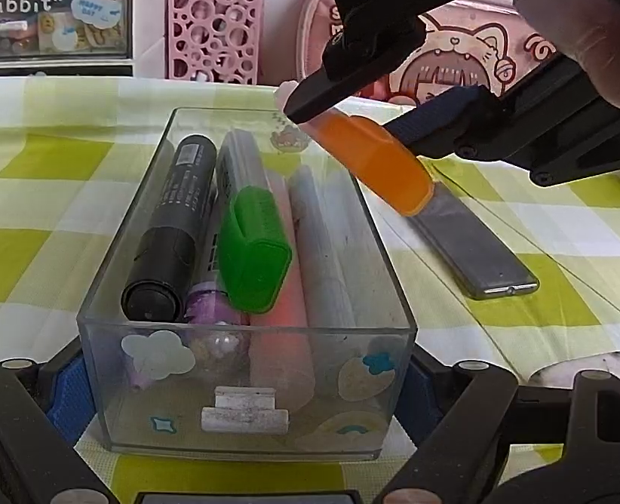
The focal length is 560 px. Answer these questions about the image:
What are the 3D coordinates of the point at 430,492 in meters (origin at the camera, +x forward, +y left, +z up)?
(0.067, -0.016, -0.031)

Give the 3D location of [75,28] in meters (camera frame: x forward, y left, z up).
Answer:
(0.296, 0.138, 0.132)

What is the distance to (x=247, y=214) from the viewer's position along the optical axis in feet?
0.53

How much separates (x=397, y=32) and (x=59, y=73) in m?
0.24

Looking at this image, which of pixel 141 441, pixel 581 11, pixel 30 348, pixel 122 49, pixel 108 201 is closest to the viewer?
pixel 581 11

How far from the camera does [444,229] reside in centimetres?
25.5

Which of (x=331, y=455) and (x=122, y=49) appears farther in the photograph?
(x=122, y=49)

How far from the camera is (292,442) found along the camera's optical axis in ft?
0.42

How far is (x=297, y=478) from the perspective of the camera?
0.439 feet

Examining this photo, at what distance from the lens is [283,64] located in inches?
18.07

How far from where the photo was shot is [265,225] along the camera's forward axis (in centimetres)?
15.8

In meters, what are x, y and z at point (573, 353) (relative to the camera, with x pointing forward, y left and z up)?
(0.186, -0.095, -0.038)

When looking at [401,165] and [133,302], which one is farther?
[401,165]

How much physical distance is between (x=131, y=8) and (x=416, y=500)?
30.8 centimetres

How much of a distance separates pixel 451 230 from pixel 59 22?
0.825 ft

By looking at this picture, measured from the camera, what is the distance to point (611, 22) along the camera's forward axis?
3.58 inches

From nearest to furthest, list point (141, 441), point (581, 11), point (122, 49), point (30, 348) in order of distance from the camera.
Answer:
point (581, 11)
point (141, 441)
point (30, 348)
point (122, 49)

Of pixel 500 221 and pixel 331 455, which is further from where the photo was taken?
pixel 500 221

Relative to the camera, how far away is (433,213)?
0.886ft

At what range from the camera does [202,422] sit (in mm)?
122

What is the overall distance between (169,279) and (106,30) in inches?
8.68

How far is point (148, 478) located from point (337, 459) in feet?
0.15

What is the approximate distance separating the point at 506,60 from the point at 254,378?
1.184 feet
